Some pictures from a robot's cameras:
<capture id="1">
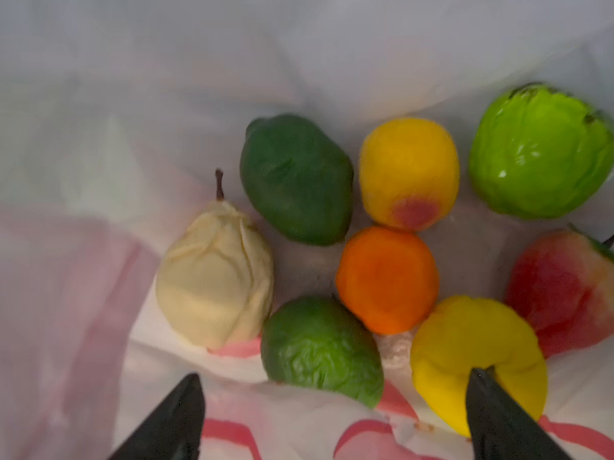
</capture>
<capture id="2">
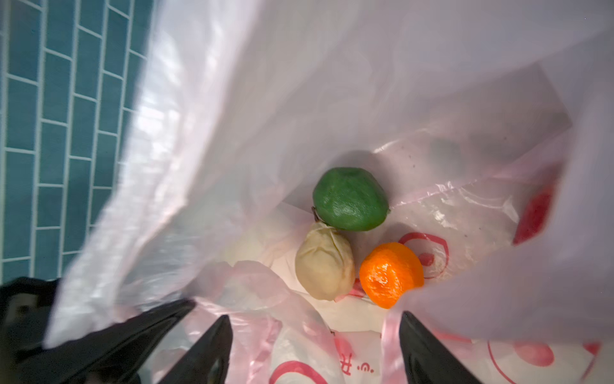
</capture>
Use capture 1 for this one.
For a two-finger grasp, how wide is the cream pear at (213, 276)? 2.6 inches
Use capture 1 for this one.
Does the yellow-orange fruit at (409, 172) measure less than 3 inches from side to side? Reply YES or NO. YES
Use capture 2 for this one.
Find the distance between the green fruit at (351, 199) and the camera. 8.8 inches
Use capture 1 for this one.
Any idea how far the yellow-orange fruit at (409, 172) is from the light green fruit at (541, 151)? 2.8 inches
